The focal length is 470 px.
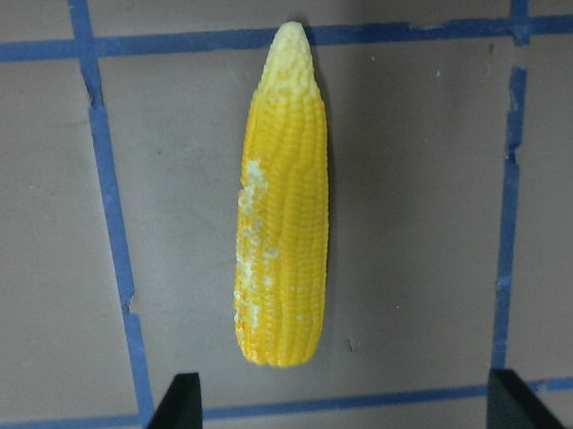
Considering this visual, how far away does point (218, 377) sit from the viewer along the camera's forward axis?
12.53 inches

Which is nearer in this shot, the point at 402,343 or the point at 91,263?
the point at 91,263

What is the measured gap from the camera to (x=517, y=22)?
255 mm

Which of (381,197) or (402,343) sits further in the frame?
(402,343)

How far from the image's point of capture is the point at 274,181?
9.35 inches

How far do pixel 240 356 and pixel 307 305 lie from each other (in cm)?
8.3

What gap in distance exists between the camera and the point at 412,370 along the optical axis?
32.0 centimetres

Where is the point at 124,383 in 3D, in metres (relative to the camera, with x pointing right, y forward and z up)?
(-0.108, 0.317, -0.113)

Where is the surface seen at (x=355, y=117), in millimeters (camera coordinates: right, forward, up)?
(40, 269, 56)

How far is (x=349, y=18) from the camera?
0.25 metres

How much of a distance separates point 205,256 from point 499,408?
7.74 inches

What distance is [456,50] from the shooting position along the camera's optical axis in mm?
259

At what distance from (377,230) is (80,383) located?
8.65 inches

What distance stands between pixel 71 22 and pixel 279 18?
0.11m

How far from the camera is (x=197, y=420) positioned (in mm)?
142

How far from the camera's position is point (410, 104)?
267 mm

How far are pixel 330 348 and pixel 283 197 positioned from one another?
12.8 centimetres

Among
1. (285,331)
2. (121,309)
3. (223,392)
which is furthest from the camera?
(223,392)

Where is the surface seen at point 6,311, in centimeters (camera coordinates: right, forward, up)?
(-17.5, 29.9, -6.1)

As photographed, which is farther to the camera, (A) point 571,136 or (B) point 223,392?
(B) point 223,392

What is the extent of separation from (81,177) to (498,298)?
27.1cm

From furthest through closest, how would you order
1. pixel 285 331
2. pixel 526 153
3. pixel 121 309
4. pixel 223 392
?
pixel 223 392 → pixel 121 309 → pixel 526 153 → pixel 285 331

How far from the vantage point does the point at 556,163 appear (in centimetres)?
28.0
